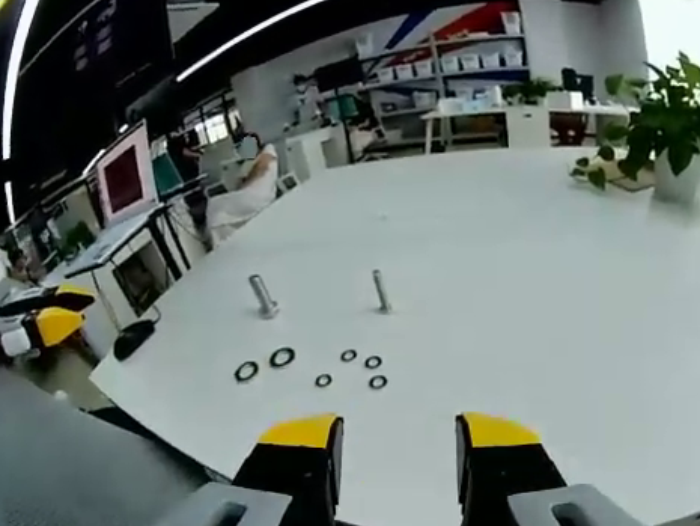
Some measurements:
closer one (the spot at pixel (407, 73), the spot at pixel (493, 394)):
The spot at pixel (493, 394)
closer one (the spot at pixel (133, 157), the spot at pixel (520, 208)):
The spot at pixel (520, 208)
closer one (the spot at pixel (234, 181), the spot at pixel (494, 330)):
The spot at pixel (494, 330)
